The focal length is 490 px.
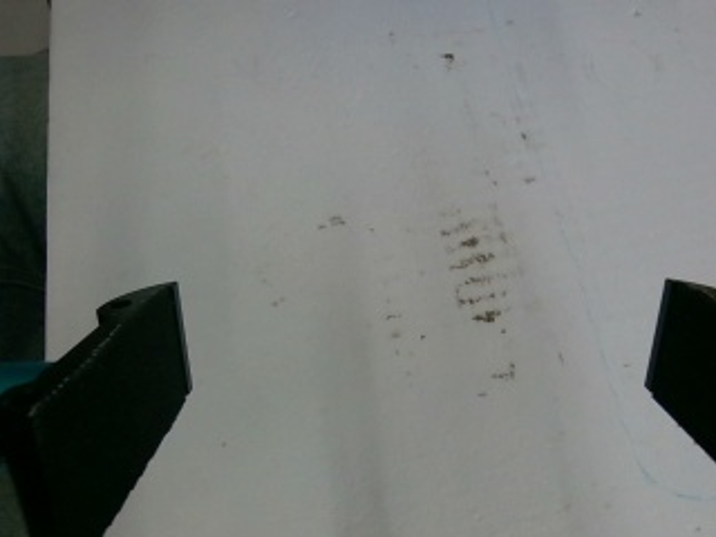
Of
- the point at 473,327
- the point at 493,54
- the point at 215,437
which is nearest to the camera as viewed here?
the point at 215,437

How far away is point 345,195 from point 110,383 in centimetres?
23.1

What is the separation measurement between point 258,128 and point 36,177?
7.83 inches

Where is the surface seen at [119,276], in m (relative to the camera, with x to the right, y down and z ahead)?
(-0.132, 0.004, 0.270)

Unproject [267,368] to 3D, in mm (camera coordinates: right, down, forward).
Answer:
(-48, 53, 261)

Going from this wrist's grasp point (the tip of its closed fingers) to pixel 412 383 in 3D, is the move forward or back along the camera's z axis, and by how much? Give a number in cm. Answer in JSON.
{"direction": "forward", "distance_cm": 15.1}

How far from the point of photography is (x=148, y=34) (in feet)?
1.041

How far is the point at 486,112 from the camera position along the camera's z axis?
0.319m

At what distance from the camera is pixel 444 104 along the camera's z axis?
319mm

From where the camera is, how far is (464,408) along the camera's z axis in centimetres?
26.2

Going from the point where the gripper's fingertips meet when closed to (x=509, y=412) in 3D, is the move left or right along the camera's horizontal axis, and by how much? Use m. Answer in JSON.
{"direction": "right", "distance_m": 0.072}

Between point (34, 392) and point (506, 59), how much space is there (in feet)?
1.140

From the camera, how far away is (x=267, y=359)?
0.860ft

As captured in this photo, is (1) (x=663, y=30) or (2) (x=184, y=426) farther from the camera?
(1) (x=663, y=30)

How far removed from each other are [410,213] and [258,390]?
13.4 centimetres

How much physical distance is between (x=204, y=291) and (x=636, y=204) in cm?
27.1

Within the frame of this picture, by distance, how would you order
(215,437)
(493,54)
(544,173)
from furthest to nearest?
1. (493,54)
2. (544,173)
3. (215,437)

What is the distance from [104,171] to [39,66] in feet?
0.629

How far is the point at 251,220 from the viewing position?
0.285 m

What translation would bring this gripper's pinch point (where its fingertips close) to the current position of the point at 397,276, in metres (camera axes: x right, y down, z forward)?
(0.012, -0.002, 0.169)

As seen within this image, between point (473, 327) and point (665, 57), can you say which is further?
point (665, 57)

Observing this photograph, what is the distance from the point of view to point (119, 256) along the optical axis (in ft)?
0.895

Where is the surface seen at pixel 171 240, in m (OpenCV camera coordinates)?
(-0.106, -0.016, 0.278)

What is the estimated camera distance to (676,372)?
89 millimetres

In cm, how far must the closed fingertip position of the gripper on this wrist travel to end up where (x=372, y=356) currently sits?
16.0

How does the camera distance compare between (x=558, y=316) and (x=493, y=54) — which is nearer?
(x=558, y=316)

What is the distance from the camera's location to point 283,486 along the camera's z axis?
244 millimetres
